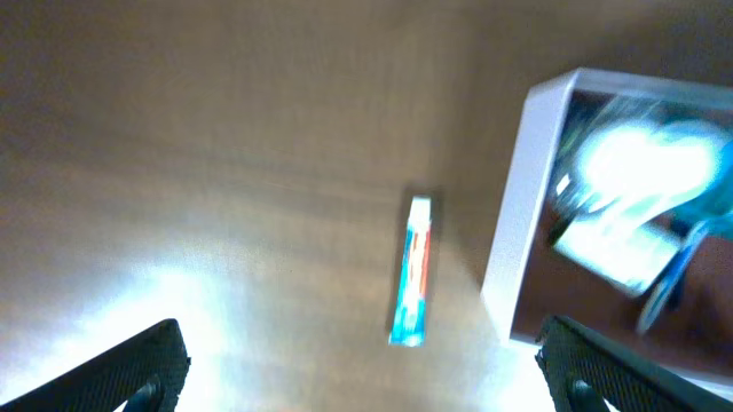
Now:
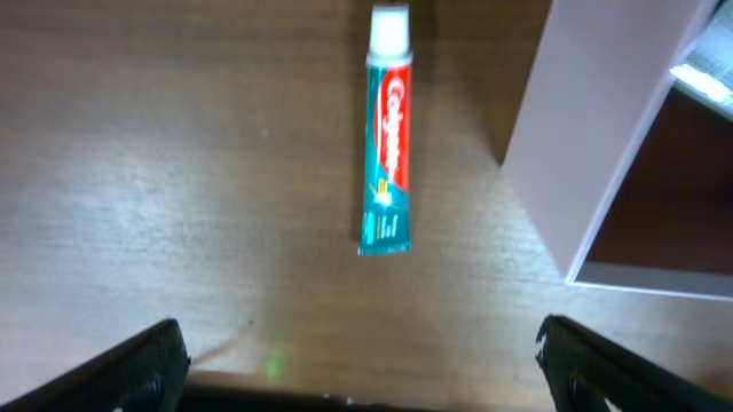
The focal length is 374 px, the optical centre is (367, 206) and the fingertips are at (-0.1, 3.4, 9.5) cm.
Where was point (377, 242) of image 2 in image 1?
[402, 336]
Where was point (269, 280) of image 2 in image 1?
[323, 358]
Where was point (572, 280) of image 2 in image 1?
[507, 342]
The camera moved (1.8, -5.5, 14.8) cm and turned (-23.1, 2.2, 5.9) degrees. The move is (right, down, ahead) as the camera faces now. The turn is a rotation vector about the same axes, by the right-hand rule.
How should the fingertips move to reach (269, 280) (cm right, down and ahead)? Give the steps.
Same point in image 1: (323, 358)
Lens distortion: small
With the camera's turn undone = (323, 358) rotated by (23.1, -2.2, -5.9) degrees = (319, 204)
Disparity in y = 204 - 280 = -76 px
Pixels from centre = 204 - 206 = -2 px
Depth = (focal length * move down - pixels from centre * move ahead) / disparity = (374 * (-5.5) - (-2) * 14.8) / (-76) = (-2057 - (-29.6)) / (-76) = -2027.4 / (-76) = 26.7 cm
Right of the camera = (x - centre x) * depth / focal length = (269 - 367) * 26.7 / 374 = -7.0 cm
Down from the camera = (y - centre y) * depth / focal length = (280 - 206) * 26.7 / 374 = 5.3 cm
Offset = (right, down, depth) - fingertips = (-7.0, 5.3, 26.7) - (-0.1, 3.4, 9.5) = (-6.9, 1.9, 17.2) cm
Between the fingers? no
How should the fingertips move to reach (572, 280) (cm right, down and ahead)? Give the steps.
Same point in image 1: (507, 342)
Lens distortion: small
With the camera's turn undone = (507, 342) rotated by (23.1, -2.2, -5.9) degrees = (489, 172)
Disparity in y = 172 - 280 = -108 px
Pixels from centre = 172 - 206 = -34 px
Depth = (focal length * move down - pixels from centre * move ahead) / disparity = (374 * (-5.5) - (-34) * 14.8) / (-108) = (-2057 - (-503.2)) / (-108) = -1553.8 / (-108) = 14.4 cm
Right of the camera = (x - centre x) * depth / focal length = (572 - 367) * 14.4 / 374 = 7.9 cm
Down from the camera = (y - centre y) * depth / focal length = (280 - 206) * 14.4 / 374 = 2.8 cm
Offset = (right, down, depth) - fingertips = (7.9, 2.8, 14.4) - (-0.1, 3.4, 9.5) = (8.0, -0.6, 4.9) cm
Between the fingers? no
